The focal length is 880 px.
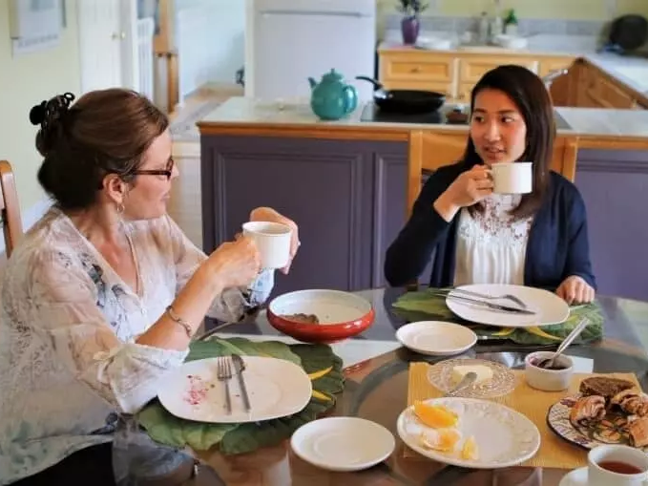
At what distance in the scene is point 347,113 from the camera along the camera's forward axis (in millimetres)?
3192

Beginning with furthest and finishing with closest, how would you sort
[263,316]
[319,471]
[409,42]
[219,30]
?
[219,30]
[409,42]
[263,316]
[319,471]

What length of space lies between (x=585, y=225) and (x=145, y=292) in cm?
108

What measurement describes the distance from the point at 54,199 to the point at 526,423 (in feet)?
2.86

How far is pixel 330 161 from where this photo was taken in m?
3.16

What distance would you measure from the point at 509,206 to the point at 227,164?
1.39m

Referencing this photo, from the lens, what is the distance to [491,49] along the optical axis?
555 cm

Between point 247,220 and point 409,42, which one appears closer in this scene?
point 247,220

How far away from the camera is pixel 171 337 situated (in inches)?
52.2

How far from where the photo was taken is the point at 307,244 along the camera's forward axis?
3269 mm

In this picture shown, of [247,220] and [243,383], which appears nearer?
[243,383]

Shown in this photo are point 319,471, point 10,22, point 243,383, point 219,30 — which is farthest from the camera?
point 219,30

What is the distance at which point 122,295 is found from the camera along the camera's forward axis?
5.02 ft

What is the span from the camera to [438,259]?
2146 millimetres

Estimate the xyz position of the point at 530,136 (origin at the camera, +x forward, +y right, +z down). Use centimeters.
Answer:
(203, 48, -25)

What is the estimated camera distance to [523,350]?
5.17 feet

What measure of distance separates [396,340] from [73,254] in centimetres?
59

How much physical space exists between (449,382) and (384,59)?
4345mm

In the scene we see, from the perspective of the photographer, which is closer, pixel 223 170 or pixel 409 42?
pixel 223 170

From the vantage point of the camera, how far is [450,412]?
1287 mm

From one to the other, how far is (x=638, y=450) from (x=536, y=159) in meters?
1.02

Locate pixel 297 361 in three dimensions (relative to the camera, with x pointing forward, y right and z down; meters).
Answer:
(1.49, -0.05, 0.20)

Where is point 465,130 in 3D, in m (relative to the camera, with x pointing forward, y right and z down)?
(3.03, 0.49, -0.39)
